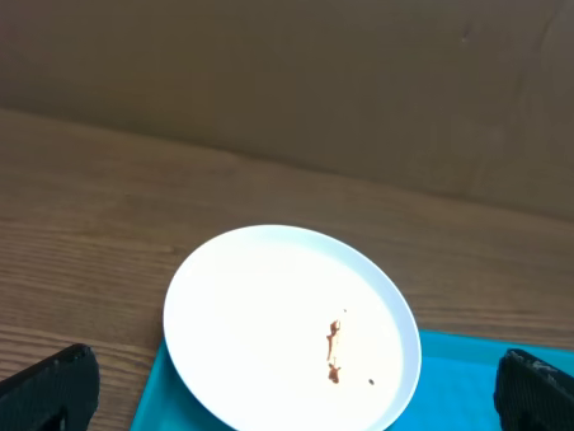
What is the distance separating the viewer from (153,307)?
12.77 inches

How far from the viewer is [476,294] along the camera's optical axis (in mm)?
424

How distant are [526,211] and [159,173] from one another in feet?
1.820

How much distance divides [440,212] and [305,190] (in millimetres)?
194

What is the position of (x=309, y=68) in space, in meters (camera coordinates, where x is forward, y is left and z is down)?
(0.541, -0.029, -0.193)

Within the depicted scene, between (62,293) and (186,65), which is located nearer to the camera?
(62,293)

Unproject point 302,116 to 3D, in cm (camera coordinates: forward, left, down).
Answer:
(57.6, -2.3, -13.8)

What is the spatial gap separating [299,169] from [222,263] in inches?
11.99

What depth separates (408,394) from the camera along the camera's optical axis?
0.267 meters

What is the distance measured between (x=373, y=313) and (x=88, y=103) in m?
0.498

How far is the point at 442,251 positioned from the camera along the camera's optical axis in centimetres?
48.6

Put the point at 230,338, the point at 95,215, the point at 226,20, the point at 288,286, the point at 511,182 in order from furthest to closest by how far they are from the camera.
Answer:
1. the point at 511,182
2. the point at 226,20
3. the point at 95,215
4. the point at 288,286
5. the point at 230,338

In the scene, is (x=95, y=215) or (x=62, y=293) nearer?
(x=62, y=293)

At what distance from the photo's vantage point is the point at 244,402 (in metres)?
0.257

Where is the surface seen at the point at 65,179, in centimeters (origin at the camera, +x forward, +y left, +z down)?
(45.6, 24.2, -3.9)

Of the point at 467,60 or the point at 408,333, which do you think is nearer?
the point at 408,333

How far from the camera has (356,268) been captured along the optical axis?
348mm

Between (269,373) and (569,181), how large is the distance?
57.5 centimetres

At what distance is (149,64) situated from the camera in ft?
1.819

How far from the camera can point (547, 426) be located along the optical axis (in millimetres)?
75

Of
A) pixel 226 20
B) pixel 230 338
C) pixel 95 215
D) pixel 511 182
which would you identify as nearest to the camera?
pixel 230 338

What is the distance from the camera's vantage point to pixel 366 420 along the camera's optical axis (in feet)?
0.857

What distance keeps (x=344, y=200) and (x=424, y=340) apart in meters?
0.254
